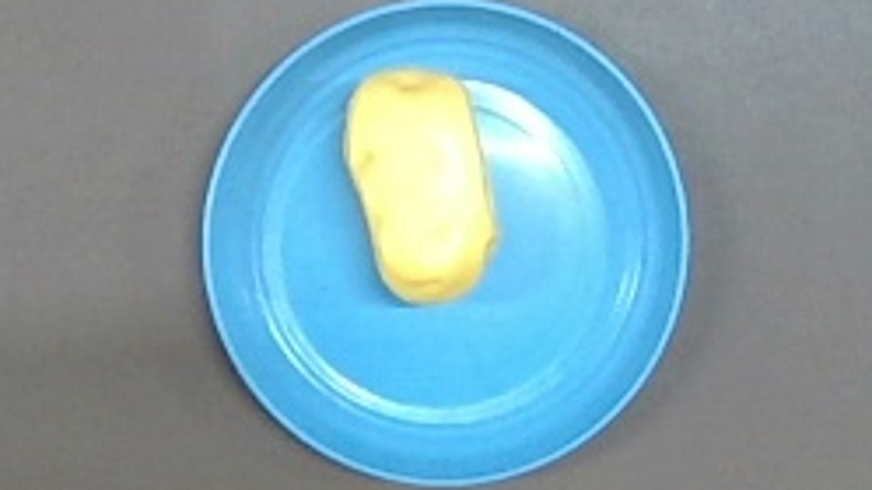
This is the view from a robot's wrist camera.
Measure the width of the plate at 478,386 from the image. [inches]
Around 7.8 inches across.

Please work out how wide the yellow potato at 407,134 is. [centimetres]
Roughly 4.8 centimetres.

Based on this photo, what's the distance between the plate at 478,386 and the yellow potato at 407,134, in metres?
It comes to 0.118 metres.

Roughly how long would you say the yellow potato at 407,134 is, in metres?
Probably 0.089 metres.

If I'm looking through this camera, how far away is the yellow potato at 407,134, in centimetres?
Roughly 51.5 centimetres from the viewpoint.

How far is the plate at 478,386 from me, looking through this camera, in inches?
About 22.8 inches from the camera.

